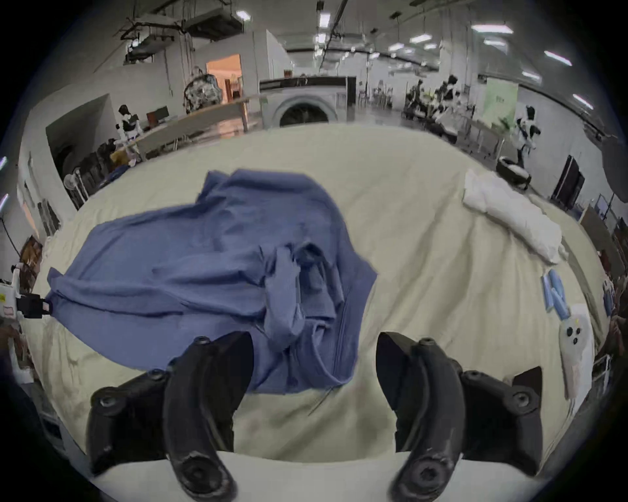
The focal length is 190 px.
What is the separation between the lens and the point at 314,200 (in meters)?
0.254

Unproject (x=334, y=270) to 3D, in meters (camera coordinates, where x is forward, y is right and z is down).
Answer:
(0.166, 0.019, 0.018)

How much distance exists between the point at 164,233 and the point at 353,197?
1.031 feet

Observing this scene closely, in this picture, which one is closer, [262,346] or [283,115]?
[262,346]

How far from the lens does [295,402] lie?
11.2 centimetres

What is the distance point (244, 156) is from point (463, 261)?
1.687 ft

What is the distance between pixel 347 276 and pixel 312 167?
0.864ft

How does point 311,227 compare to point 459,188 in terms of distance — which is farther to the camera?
point 459,188

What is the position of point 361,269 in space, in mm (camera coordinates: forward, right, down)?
(175, 46, 18)

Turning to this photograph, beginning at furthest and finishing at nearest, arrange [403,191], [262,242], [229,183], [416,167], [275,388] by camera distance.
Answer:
1. [416,167]
2. [403,191]
3. [229,183]
4. [262,242]
5. [275,388]

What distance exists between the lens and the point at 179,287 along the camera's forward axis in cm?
14.8

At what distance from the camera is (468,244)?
0.198 metres

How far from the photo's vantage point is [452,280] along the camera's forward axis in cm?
16.6

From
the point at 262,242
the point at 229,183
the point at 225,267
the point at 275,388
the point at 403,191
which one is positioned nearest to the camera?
the point at 275,388

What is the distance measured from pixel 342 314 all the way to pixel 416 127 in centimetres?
592.9

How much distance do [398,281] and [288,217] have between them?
0.492 feet

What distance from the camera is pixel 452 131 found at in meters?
2.529

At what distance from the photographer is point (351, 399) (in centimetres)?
10.9

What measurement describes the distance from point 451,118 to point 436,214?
4382mm

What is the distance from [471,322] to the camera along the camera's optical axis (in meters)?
0.133

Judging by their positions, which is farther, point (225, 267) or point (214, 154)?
point (214, 154)

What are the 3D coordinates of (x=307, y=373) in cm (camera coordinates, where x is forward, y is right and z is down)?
(11.8, -0.4, 8.9)

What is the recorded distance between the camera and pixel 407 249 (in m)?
0.201
